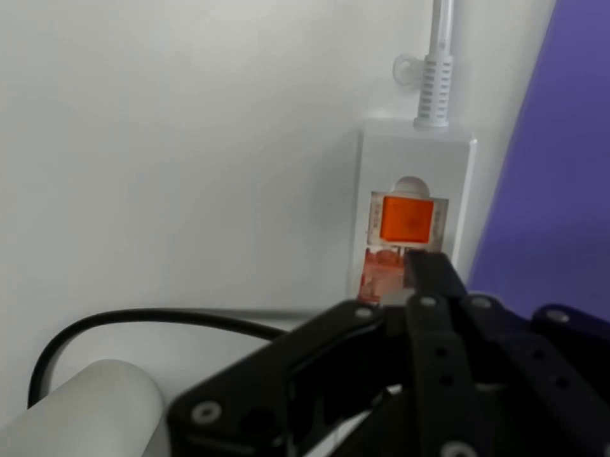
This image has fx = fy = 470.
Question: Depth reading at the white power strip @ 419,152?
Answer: Around 188mm

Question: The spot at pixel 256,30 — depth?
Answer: Around 224mm

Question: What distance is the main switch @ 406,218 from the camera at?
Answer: Around 200mm

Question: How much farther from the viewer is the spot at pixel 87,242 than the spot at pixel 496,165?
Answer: Around 65mm

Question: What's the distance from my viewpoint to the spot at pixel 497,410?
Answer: Around 87mm

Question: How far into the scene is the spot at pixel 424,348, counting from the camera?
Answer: Around 97mm

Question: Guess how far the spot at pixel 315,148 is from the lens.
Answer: Around 236mm

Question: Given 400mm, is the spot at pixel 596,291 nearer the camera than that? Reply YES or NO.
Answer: YES

